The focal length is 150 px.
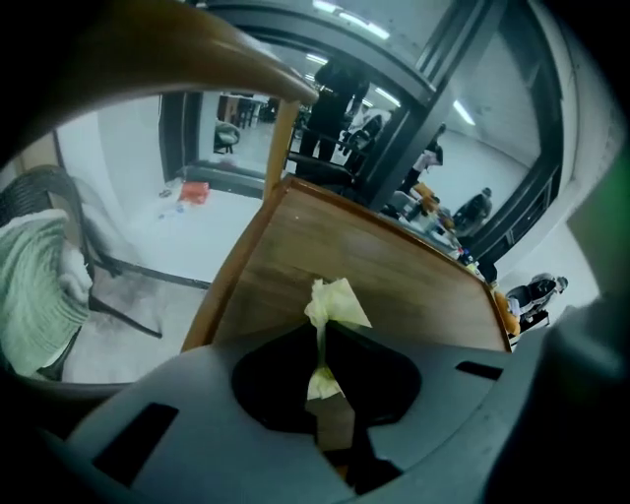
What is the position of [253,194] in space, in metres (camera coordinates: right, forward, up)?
(-0.286, 0.606, 0.248)

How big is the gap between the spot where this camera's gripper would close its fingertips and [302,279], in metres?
0.041

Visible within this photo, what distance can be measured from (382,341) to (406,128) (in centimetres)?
73.4

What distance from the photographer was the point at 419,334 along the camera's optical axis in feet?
0.470

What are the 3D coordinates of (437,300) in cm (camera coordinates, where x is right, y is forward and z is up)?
(19.0, 19.2, -8.1)

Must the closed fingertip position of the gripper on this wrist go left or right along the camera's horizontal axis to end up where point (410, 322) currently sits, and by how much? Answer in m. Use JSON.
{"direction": "right", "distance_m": 0.102}

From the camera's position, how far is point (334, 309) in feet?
0.357

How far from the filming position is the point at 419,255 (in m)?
0.245

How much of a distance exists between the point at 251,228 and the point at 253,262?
0.102 ft

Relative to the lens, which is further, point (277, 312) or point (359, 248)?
point (359, 248)

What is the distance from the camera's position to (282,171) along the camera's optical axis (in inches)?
6.77

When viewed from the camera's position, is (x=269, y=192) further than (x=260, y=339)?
Yes

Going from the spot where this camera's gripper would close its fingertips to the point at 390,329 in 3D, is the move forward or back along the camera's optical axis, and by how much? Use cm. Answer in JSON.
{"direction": "forward", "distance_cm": 2.4}

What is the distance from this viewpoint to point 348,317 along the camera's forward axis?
109mm

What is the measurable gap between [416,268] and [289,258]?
0.206 meters

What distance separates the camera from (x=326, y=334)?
0.097 meters

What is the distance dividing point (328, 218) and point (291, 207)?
0.167 feet

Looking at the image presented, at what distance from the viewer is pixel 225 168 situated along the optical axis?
0.617 meters

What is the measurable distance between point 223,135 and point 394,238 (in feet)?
4.305

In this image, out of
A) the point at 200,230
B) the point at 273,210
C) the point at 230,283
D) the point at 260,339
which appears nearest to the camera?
the point at 260,339

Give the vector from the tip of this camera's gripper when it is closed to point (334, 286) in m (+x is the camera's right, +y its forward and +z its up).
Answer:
(0.005, 0.009, 0.023)

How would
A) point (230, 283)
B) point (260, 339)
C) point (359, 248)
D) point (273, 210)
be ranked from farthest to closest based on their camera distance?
point (359, 248), point (273, 210), point (230, 283), point (260, 339)

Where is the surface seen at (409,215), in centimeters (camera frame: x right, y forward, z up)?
(82.6, 121.3, 32.0)

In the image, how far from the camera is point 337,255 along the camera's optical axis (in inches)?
6.51

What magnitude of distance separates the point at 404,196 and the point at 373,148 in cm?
72.7

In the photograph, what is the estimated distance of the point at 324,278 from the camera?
0.142 meters

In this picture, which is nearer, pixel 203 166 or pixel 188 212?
pixel 188 212
